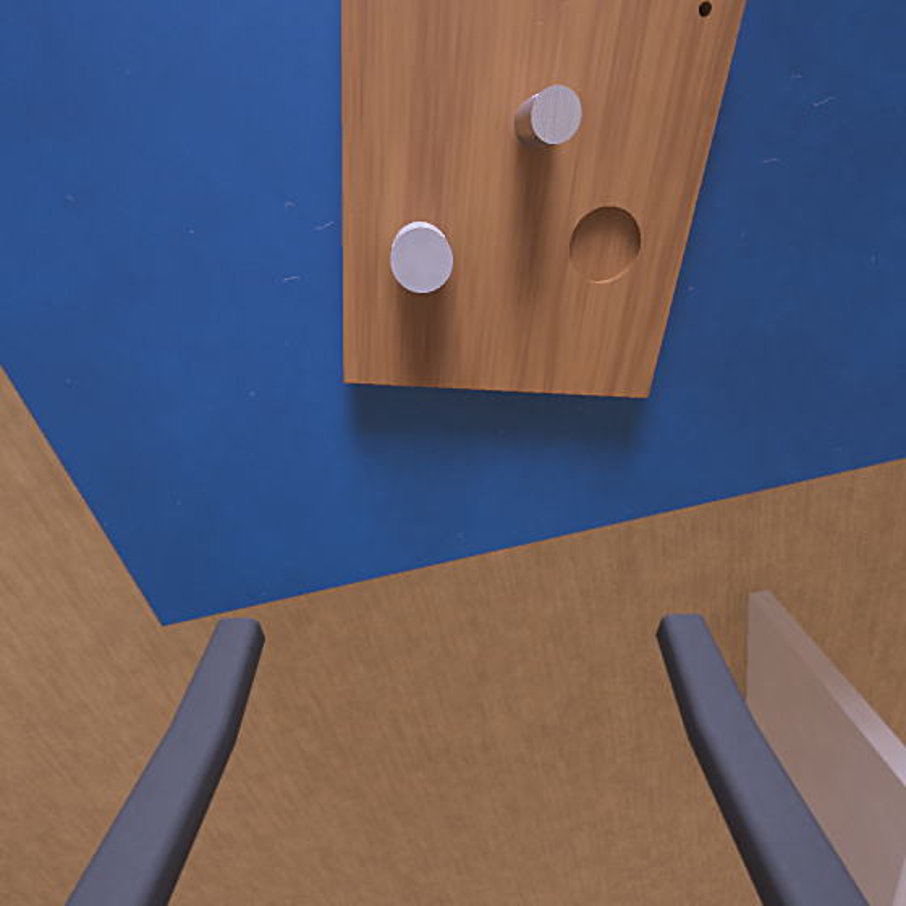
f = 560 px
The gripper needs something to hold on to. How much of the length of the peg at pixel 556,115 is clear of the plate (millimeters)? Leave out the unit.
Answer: 32
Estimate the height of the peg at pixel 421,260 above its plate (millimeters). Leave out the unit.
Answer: 26
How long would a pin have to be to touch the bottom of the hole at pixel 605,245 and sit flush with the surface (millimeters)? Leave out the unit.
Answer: 5
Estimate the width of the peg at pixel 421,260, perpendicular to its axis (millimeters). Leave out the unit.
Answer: 23
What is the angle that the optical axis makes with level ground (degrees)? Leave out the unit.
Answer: 63
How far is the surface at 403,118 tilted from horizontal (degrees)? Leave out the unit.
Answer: 0
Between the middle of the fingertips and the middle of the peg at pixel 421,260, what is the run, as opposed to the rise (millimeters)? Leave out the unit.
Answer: 59
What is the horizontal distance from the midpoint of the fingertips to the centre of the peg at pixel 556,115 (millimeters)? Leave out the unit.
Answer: 112
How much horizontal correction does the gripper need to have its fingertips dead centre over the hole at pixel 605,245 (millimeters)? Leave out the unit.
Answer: 95
